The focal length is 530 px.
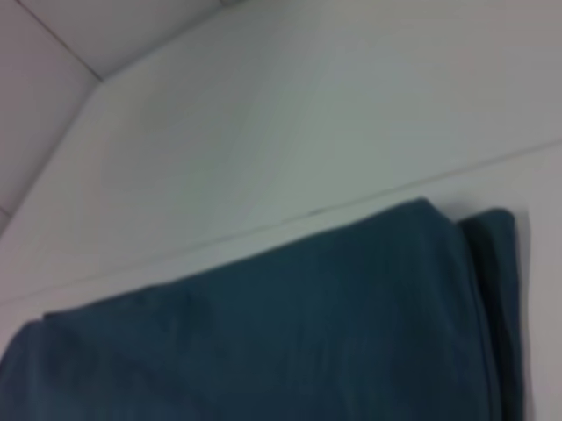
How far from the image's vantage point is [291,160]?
54.0 cm

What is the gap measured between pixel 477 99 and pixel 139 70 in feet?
2.713

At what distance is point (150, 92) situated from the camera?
96.0 centimetres

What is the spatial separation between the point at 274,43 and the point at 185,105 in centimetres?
16.6

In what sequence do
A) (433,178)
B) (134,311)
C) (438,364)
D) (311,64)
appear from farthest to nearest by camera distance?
(311,64), (134,311), (433,178), (438,364)

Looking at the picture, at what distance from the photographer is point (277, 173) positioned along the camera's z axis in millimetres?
541

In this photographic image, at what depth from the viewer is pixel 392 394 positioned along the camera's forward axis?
31.0 cm

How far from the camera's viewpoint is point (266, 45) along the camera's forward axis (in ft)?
2.541

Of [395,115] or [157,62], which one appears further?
[157,62]

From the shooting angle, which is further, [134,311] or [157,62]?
[157,62]

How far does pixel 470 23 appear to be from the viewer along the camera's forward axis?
0.504 m

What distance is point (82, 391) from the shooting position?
1.654 feet

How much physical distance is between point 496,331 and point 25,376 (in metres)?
0.498

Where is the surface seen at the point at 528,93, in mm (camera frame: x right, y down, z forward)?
(181, -89, 402)

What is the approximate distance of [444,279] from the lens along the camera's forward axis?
0.330 m

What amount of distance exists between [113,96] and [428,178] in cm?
84.9

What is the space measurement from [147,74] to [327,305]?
80.0cm

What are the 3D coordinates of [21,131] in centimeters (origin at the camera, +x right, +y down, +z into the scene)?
(-52.6, -16.2, 107.0)

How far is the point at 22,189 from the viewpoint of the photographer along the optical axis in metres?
1.054

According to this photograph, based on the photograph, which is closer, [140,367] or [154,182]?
[140,367]

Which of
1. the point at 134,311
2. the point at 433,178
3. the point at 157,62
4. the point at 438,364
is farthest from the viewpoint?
the point at 157,62

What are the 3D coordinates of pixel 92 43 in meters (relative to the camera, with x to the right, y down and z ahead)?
(-0.410, -0.359, 1.141)

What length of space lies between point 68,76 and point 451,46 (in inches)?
36.67
